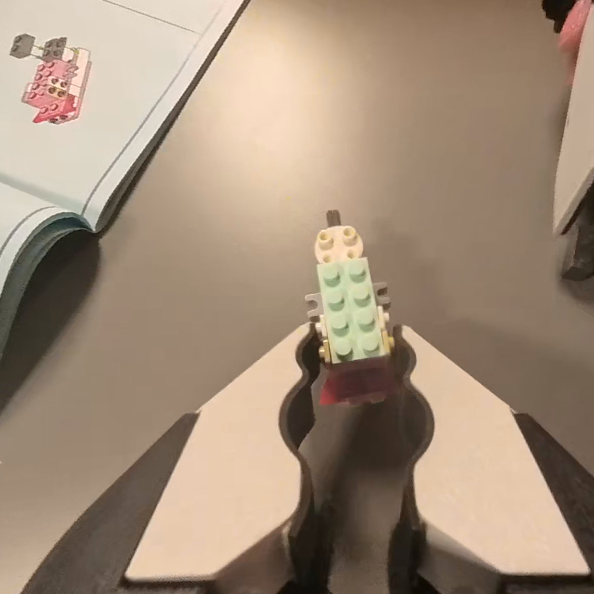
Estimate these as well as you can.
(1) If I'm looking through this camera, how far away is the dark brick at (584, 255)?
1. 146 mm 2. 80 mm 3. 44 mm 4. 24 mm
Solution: 1
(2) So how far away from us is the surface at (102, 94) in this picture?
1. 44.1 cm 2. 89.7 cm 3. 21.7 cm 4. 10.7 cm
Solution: 3
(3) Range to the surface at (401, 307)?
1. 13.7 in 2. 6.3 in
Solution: 2
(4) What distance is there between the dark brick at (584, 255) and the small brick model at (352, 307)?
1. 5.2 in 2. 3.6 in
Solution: 2
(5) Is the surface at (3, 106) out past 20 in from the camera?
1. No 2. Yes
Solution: 1
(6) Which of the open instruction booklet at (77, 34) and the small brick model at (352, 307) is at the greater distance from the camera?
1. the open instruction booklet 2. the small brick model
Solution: 1
